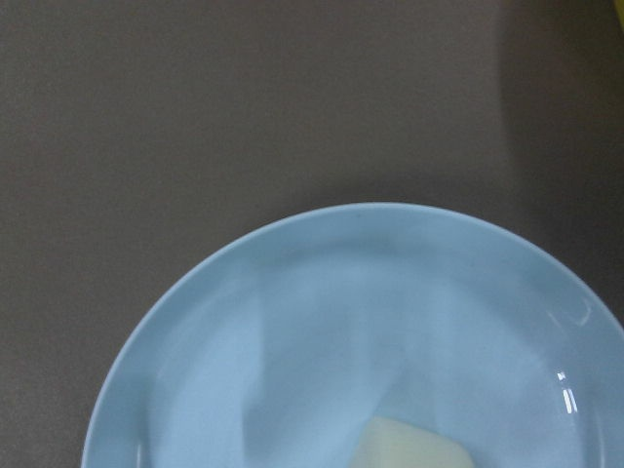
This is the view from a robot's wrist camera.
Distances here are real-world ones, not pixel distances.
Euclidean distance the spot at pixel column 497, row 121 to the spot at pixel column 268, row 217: 0.088 metres
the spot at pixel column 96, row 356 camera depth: 0.160 metres
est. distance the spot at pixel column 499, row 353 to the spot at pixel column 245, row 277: 0.092 metres
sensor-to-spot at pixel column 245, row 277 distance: 0.150 metres
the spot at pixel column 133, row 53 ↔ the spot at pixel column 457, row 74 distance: 0.114 metres
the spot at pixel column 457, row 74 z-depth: 0.160 metres
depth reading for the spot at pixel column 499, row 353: 0.158 metres
